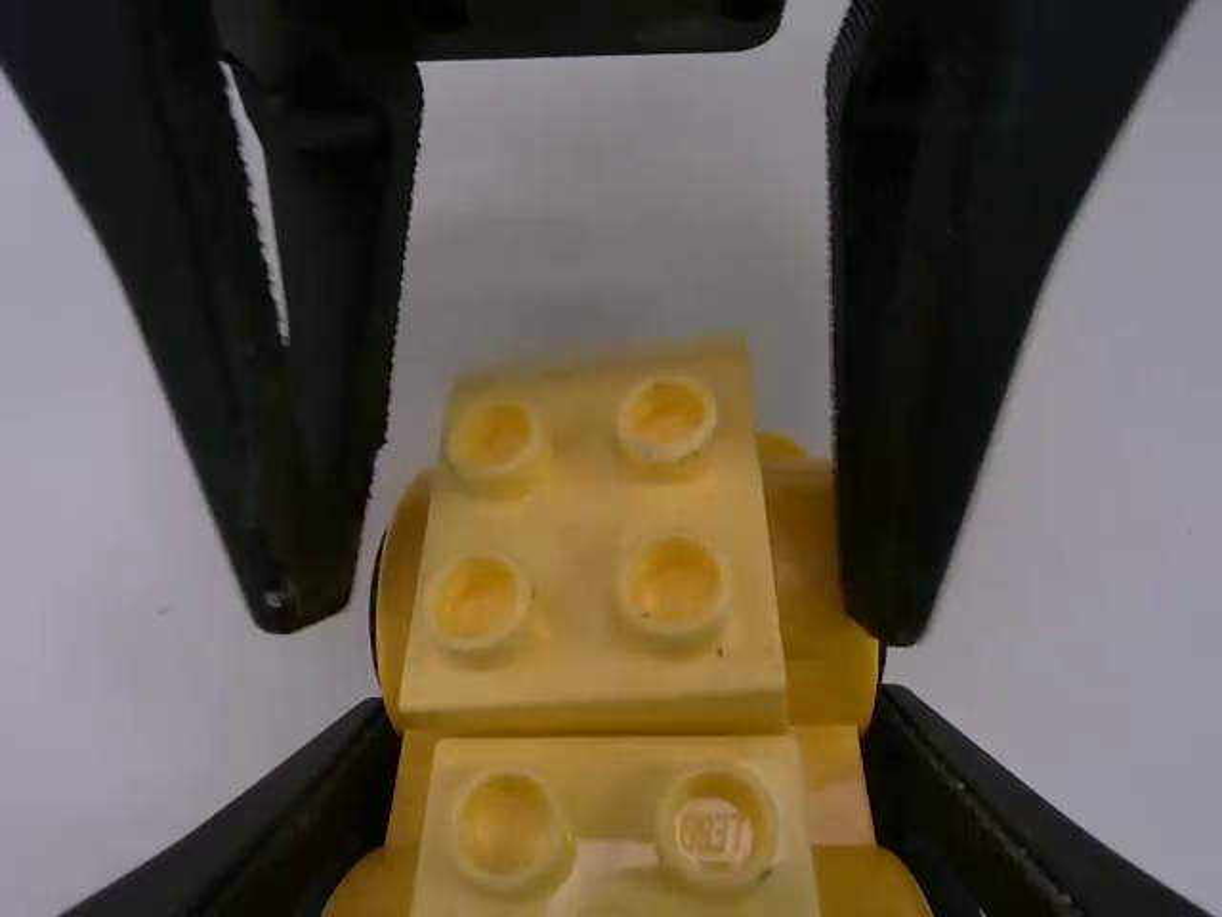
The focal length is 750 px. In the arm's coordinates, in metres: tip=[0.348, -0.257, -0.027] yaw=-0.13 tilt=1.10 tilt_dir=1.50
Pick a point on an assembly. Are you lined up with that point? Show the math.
Assembly: pixel (602, 543)
Going straight down, the gripper lands at: (631, 736)
Gap right in the image ≈ 0.001 m
Gap up in the image ≈ 0.007 m
Image right, in the arm's axes = (cos(yaw), sin(yaw)) = (cos(-0.13), sin(-0.13)) = (0.992, -0.130)
Image up, in the arm's axes = (-sin(yaw), cos(yaw)) = (0.130, 0.992)
Move = gap right · image right + gap up · image up = 0.001 · (0.992, -0.130) + 0.007 · (0.130, 0.992) = (0.002, 0.007) m
Target = tip + move = (0.348, -0.257) + (0.002, 0.007) = (0.350, -0.250) m
Length of the move = √(0.002² + 0.007²) = 0.007 m
Lined up (within 0.02 m)? 0.007 < 0.02, so yes
